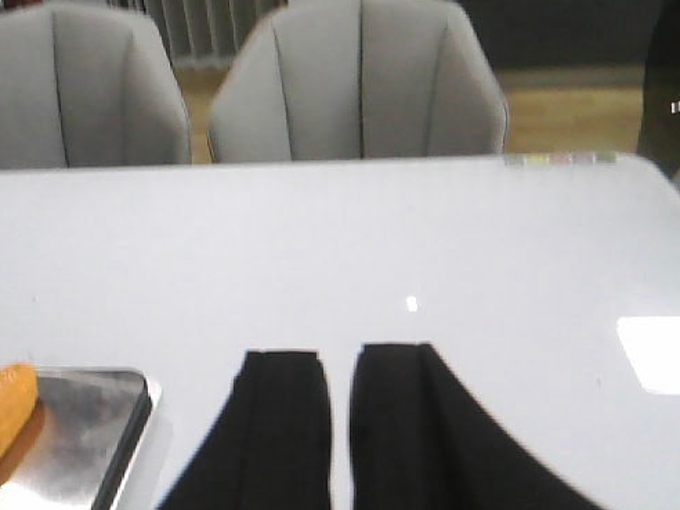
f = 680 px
the point at <474, 423> depth (from camera):
92mm.
distance from camera to the point at <608, 336>:
564mm.
the point at <332, 76> z-depth:
1133mm.
the point at <299, 122>/the point at <641, 347> closer to camera:
The point at <641, 347>.
the point at <332, 76>–the point at <641, 347> distance:
735mm.
